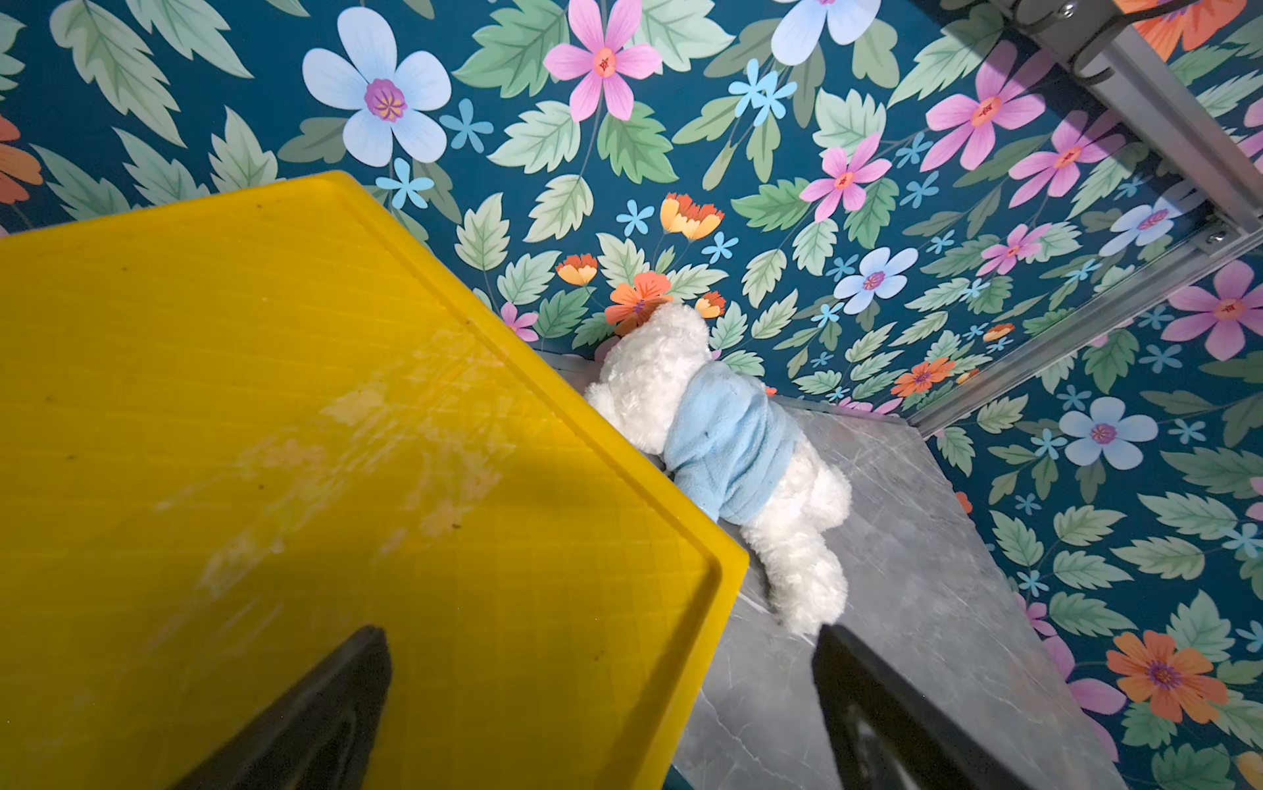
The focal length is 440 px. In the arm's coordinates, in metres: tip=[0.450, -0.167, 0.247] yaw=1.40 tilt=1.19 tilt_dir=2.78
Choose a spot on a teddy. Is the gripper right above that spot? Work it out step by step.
Teddy: at (730, 446)
Where the gripper would land: (590, 657)
Offset right in the image ≈ 0.182 m
Offset up in the image ≈ 0.185 m
Image right, in the arm's axes = (cos(yaw), sin(yaw)) = (cos(1.40), sin(1.40)) = (0.170, 0.985)
Image up, in the arm's axes = (-sin(yaw), cos(yaw)) = (-0.985, 0.170)
Move = offset right · image right + offset up · image up = 0.182 · (0.170, 0.985) + 0.185 · (-0.985, 0.170) = (-0.151, 0.211) m
Target = tip + move = (0.450, -0.167) + (-0.151, 0.211) = (0.299, 0.044) m
Distance to move = √((-0.151)² + 0.211²) = 0.259 m
Lined up (within 0.02 m)? 0.259 ≥ 0.02, so no
